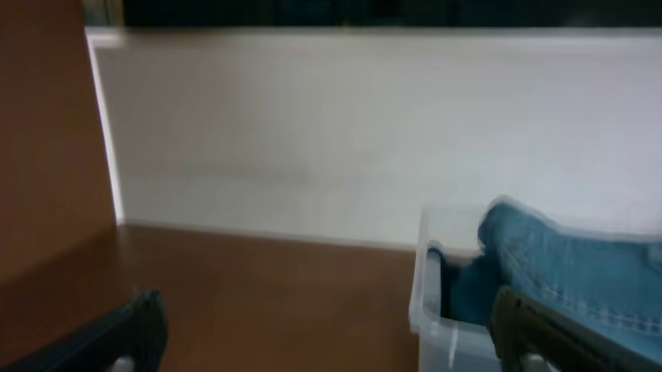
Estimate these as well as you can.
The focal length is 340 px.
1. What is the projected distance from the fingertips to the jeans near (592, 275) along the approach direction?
0.170 metres
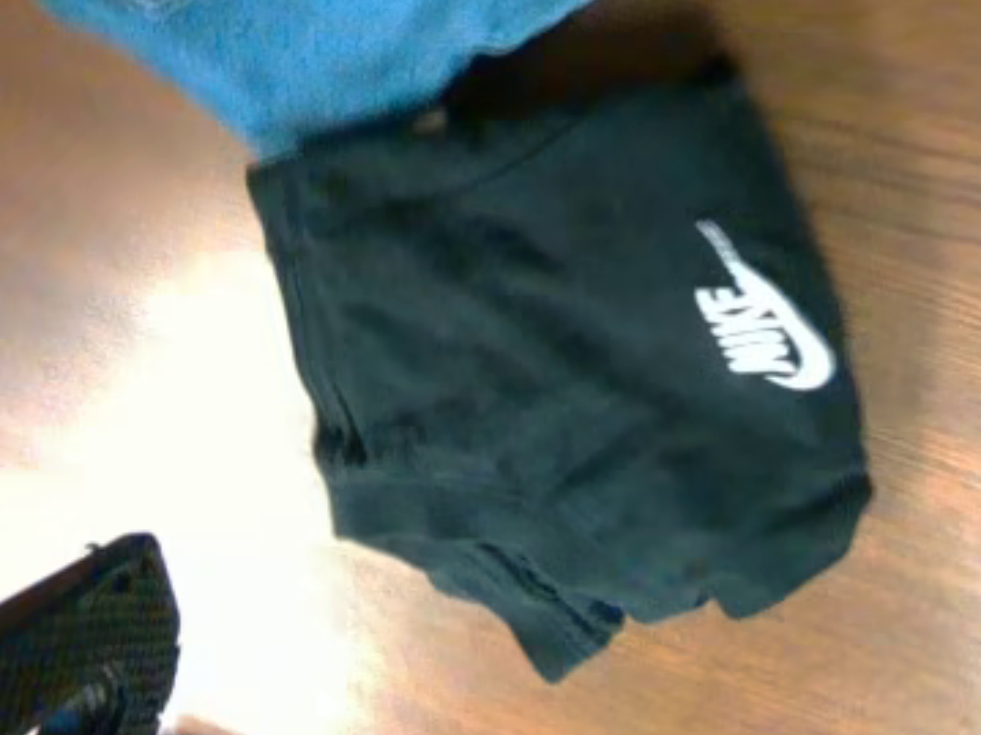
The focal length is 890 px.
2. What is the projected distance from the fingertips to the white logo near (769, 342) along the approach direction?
0.120 metres
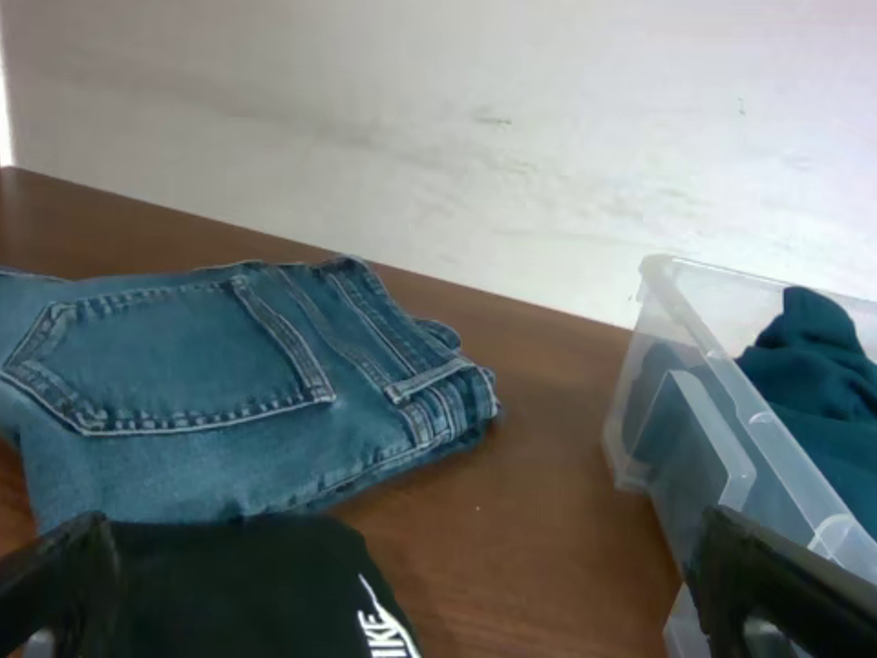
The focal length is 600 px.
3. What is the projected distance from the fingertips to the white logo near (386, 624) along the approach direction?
0.087 metres
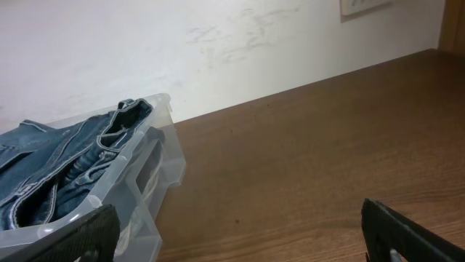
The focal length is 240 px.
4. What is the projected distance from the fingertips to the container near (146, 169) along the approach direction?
0.200 metres
